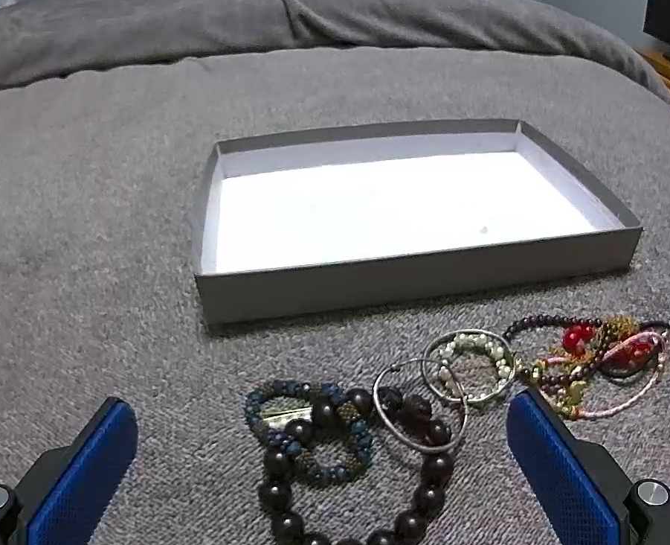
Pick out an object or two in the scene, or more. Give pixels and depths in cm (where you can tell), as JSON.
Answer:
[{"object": "shallow grey box", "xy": [412, 278], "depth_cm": 24.9}, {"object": "blue-black beaded bracelet", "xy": [308, 435]}, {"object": "pearl bracelet", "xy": [475, 360]}, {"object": "rolled duvet", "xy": [248, 10], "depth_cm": 74.3}, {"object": "large dark bead bracelet", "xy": [360, 494]}]

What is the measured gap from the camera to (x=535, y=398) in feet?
0.33

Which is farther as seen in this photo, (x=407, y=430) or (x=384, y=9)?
(x=384, y=9)

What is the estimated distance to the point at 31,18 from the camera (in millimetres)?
867

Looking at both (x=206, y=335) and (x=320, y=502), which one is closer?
(x=320, y=502)

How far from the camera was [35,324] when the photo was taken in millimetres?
255

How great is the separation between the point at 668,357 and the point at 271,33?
2.561 feet

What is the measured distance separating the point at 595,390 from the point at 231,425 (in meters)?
0.20

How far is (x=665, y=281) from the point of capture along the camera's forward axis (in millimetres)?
270

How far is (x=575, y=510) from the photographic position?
0.07 metres

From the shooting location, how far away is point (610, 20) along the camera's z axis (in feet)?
5.34

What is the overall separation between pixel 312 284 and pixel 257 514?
0.12 m

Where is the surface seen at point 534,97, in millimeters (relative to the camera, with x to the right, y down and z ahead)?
(279, -242, 564)

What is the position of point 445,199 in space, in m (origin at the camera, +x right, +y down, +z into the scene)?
(0.088, -0.058, 0.355)

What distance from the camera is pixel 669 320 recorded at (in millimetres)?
247

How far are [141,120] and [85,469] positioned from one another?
0.54 metres

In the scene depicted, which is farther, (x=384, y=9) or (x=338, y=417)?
(x=384, y=9)

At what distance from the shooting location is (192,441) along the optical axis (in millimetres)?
198
